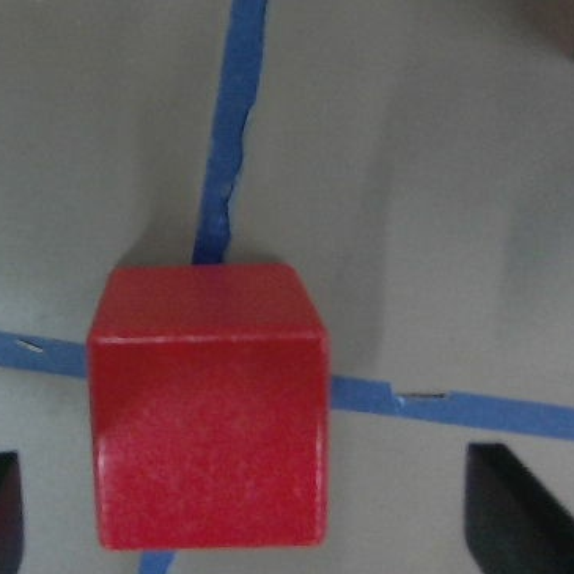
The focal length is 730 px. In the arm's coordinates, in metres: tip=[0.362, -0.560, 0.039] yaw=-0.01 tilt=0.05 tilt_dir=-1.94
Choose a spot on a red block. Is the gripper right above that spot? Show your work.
Red block: at (209, 371)
Where the gripper would land: (239, 468)
Gap right in the image ≈ -0.006 m
Gap up in the image ≈ 0.026 m
Image right, in the arm's axes = (cos(yaw), sin(yaw)) = (cos(-0.01), sin(-0.01)) = (1.000, -0.010)
Image up, in the arm's axes = (-sin(yaw), cos(yaw)) = (0.010, 1.000)
Move = gap right × image right + gap up × image up = -0.006 × (1.000, -0.010) + 0.026 × (0.010, 1.000) = (-0.006, 0.026) m
New position = tip + move = (0.362, -0.560) + (-0.006, 0.026) = (0.356, -0.534) m
Length of the move = √((-0.006)² + 0.026²) = 0.027 m
Lined up (within 0.02 m)? 0.027 ≥ 0.02, so no
